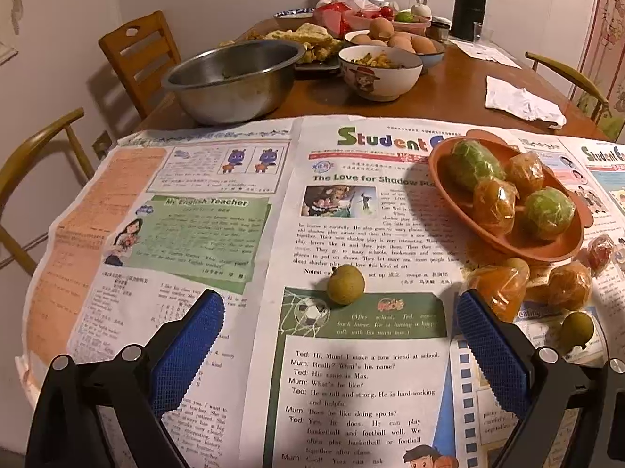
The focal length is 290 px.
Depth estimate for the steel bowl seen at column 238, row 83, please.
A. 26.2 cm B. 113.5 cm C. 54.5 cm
A.
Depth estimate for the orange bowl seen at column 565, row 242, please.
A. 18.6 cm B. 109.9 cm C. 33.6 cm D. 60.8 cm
A.
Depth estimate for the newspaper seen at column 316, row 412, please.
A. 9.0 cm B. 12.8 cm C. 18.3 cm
B.
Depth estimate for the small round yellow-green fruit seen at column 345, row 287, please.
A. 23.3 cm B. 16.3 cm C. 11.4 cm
B.
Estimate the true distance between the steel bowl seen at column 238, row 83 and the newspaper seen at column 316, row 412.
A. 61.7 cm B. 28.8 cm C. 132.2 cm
B.
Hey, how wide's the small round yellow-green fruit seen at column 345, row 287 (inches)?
0.8 in.
